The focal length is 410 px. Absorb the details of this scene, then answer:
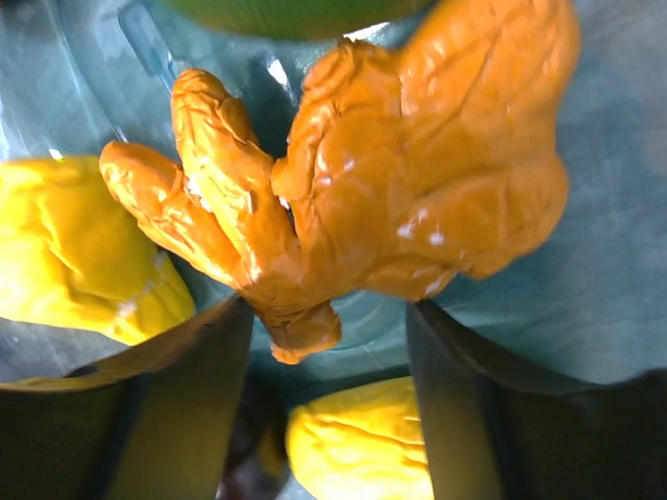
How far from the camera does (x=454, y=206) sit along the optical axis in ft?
0.32

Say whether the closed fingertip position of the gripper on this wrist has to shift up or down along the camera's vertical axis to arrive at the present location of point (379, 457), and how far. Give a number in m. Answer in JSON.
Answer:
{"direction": "down", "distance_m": 0.056}

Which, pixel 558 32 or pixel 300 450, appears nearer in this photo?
pixel 558 32

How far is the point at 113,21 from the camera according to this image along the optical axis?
13.7cm

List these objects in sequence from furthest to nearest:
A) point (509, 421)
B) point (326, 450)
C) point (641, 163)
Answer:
point (326, 450), point (641, 163), point (509, 421)

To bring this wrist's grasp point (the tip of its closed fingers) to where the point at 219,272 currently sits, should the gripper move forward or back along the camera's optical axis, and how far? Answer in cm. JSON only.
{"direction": "back", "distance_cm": 3.0}

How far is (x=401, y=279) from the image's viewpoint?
112 millimetres

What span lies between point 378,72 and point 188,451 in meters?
0.09

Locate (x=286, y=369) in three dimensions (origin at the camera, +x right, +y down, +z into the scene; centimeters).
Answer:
(-2.7, 5.8, 19.6)

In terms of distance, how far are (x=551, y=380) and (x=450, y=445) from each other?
2.7 cm

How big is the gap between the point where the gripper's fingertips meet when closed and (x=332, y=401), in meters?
0.04

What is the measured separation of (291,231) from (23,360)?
30.0 centimetres

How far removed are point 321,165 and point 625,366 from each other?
122 mm

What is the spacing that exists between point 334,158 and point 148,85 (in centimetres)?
9.1

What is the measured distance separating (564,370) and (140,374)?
0.14 meters

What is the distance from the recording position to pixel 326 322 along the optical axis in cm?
12.8

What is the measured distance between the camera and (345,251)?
0.10 metres

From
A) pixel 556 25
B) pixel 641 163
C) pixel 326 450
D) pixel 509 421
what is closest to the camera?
pixel 509 421

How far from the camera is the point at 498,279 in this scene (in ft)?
0.44

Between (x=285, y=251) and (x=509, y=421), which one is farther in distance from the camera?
(x=285, y=251)

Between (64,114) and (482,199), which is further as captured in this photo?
(64,114)

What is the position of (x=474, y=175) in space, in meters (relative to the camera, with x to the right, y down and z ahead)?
(0.031, -0.017, 0.094)

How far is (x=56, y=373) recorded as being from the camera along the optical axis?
0.29 meters

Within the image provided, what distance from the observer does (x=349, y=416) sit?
15.1 cm

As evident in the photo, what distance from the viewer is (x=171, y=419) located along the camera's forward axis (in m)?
0.08

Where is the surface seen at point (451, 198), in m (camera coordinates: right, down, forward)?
(0.026, -0.012, 0.097)

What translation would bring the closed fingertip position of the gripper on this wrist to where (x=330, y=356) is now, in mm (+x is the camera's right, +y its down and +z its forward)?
(1, 30, 32)
